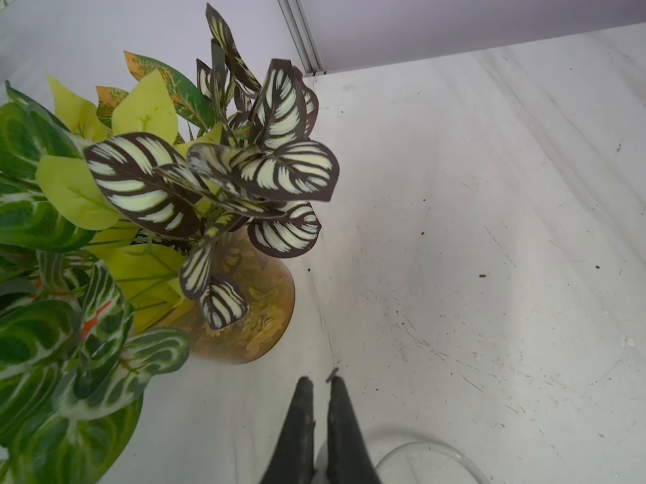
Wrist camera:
(1) Check if point (x=499, y=186) is closer to camera than point (x=204, y=124).
(a) No
(b) Yes
Solution: a
(2) Tell me the distance from the viewpoint to point (x=424, y=462).
(a) 5.7 inches
(b) 9.5 inches
(c) 3.5 inches
(d) 2.1 inches
Solution: b
(3) quick check: point (x=238, y=187) or point (x=639, y=37) closer to cam?
(a) point (x=639, y=37)
(b) point (x=238, y=187)
Solution: b
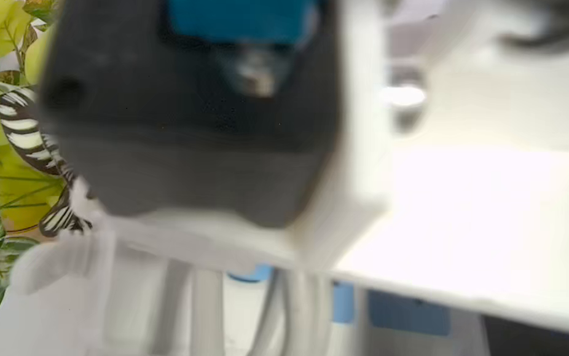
(4) Check if point (x=496, y=207) is closer to camera than point (x=7, y=262).
(a) Yes
(b) No
Solution: a
(5) Tell me the distance from the viewpoint to point (x=9, y=108).
(a) 2.6 inches
(b) 7.9 inches
(c) 1.5 inches
(d) 4.5 inches
Solution: b
(6) quick check: point (x=0, y=159) or point (x=531, y=157) closer to cam?
(a) point (x=0, y=159)
(b) point (x=531, y=157)
Solution: b
